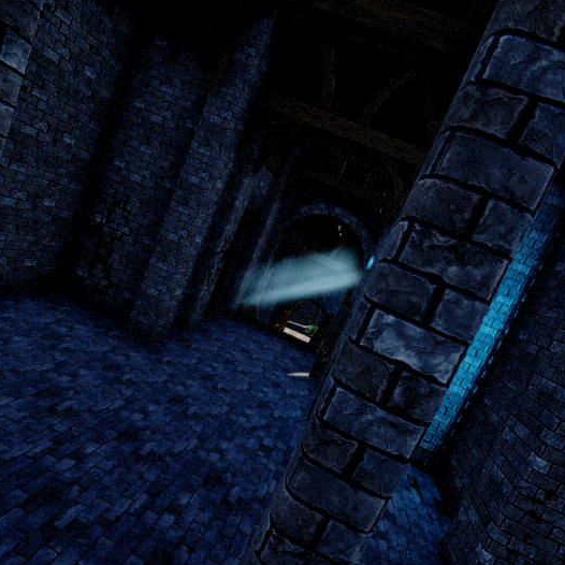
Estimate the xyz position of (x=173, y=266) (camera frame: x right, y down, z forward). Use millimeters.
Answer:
(-2717, -361, 8758)

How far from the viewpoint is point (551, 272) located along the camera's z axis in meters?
6.98

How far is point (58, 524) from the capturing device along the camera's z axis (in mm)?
3616

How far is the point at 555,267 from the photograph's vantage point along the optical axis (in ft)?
22.6

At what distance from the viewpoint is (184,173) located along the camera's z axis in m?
8.64

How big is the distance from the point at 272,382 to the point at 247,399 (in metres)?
1.61

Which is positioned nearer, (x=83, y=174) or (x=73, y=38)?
(x=73, y=38)

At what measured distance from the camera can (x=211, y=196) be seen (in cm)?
879

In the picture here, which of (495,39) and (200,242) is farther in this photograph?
(200,242)

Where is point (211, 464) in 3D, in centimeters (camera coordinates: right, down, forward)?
(-114, 293, 540)

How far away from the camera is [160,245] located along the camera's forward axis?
347 inches

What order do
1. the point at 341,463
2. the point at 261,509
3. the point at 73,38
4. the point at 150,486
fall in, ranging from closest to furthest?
the point at 341,463, the point at 150,486, the point at 261,509, the point at 73,38

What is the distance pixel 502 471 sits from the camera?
16.0 feet

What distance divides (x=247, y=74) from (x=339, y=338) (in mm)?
7093

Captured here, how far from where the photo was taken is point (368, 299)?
1597 mm

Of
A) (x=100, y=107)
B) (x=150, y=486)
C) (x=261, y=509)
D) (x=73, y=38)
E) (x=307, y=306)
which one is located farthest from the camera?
(x=307, y=306)

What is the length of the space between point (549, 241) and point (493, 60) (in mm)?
7734

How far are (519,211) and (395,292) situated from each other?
0.60 m

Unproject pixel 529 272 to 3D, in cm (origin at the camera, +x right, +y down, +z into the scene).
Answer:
(548, -21, 744)

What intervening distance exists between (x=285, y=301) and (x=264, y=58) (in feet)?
60.3

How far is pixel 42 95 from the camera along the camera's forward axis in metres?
7.49

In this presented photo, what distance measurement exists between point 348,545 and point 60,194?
32.2ft

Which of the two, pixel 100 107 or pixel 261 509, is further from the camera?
pixel 100 107
